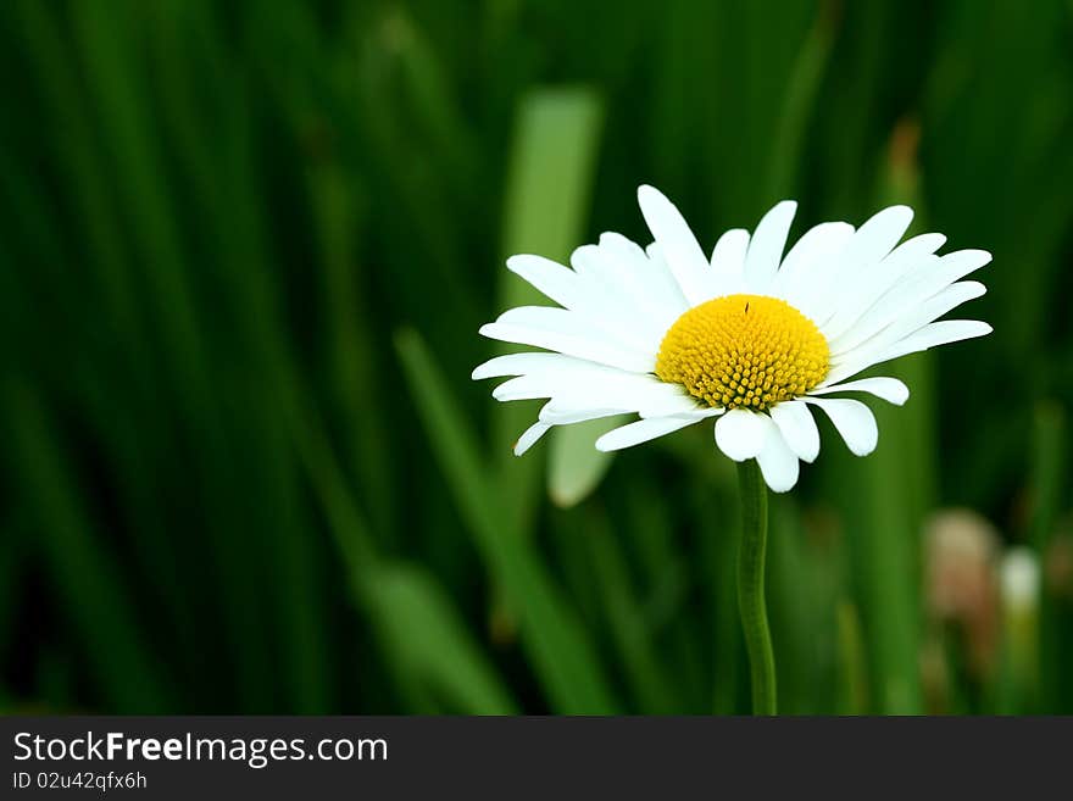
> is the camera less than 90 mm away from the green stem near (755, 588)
Nope.
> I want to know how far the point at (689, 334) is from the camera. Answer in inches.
9.1
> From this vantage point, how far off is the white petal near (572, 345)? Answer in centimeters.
22.4
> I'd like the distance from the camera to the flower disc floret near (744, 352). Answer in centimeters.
22.4
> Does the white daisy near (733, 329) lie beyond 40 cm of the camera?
Nope.
